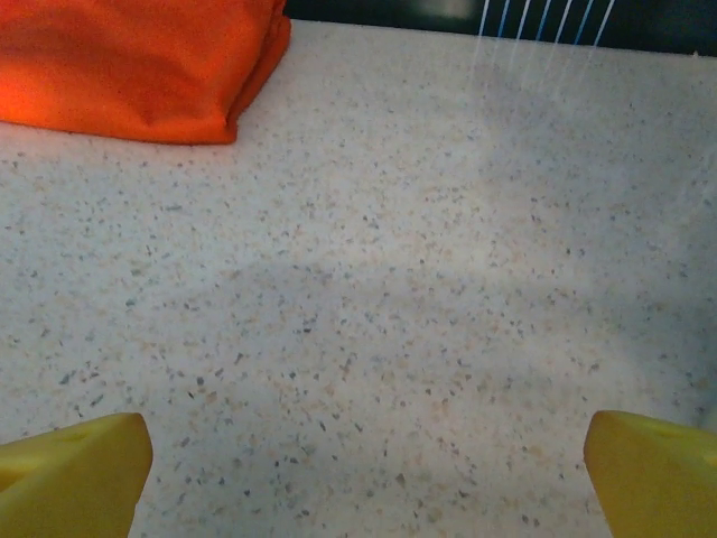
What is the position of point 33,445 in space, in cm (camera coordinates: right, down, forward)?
(-5.8, 3.0, 7.7)

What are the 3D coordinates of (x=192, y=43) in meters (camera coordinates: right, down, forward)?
(-0.115, -0.158, 0.298)

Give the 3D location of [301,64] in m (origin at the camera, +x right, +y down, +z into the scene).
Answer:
(-0.046, -0.164, 0.343)

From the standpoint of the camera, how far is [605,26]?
40.6cm

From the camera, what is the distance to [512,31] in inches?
16.52

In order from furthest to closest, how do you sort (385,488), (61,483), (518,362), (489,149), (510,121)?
(510,121) → (489,149) → (518,362) → (385,488) → (61,483)

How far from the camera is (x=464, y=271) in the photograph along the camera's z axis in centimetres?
19.9

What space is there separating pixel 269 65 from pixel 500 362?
272 millimetres

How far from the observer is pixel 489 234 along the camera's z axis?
0.216m

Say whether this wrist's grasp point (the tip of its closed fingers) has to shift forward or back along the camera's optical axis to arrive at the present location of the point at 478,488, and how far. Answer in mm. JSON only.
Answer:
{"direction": "forward", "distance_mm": 43}

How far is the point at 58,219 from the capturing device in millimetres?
212

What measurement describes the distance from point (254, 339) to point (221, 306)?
22 millimetres

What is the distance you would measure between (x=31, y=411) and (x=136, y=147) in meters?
0.165

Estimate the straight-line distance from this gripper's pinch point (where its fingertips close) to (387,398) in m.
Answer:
0.063

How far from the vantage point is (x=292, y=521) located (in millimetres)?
128

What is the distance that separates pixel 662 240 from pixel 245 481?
0.220 meters

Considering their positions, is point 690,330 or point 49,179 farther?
point 49,179

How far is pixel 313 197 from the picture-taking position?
0.231 meters

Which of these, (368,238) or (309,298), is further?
(368,238)

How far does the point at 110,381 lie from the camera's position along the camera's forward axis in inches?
6.12

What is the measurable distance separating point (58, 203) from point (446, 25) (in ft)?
1.230

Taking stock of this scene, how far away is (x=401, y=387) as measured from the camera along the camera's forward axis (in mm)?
158

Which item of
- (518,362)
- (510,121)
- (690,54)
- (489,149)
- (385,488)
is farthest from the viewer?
(690,54)

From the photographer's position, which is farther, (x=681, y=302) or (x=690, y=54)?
(x=690, y=54)

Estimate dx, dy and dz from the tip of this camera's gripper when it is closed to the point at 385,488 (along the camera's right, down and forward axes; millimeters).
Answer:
(7, 32, 42)

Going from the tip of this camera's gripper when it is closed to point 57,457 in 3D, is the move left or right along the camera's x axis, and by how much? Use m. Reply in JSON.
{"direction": "left", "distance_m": 0.052}

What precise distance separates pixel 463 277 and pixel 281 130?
154mm
